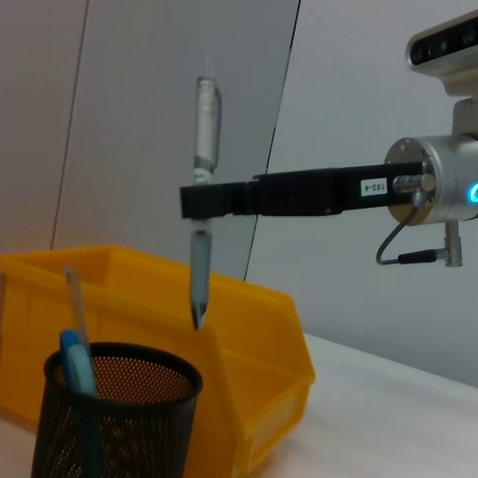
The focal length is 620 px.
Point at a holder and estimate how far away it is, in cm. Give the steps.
Pixel: (117, 422)
Endpoints: (41, 406), (193, 424)
Span in the image = sqrt((193 - 41)^2 + (424 - 406)^2) = 153 px
Actual span ≈ 7.7 cm
Distance from the camera = focal length * actual span / span in the image = 620 * 7.7 / 153 = 31.2 cm
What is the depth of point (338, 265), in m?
0.858
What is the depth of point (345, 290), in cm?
86.0
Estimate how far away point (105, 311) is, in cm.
41.7
